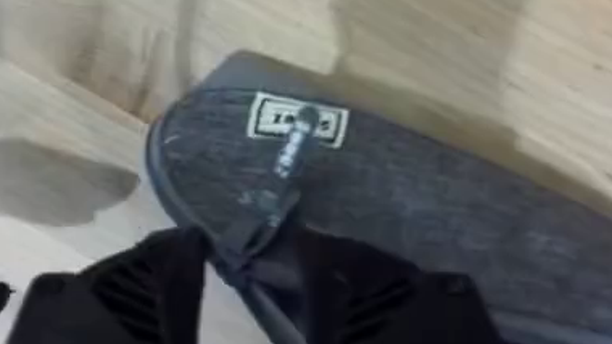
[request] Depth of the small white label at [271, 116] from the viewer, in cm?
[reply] Around 22.8 centimeters
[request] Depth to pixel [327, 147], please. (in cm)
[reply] Around 22.7 centimeters
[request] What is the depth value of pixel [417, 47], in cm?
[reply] Around 25.5 centimeters
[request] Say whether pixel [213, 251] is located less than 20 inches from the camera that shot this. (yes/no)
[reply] Yes
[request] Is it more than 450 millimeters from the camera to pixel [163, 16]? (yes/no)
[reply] No
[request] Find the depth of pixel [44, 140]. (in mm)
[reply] Around 294 millimeters
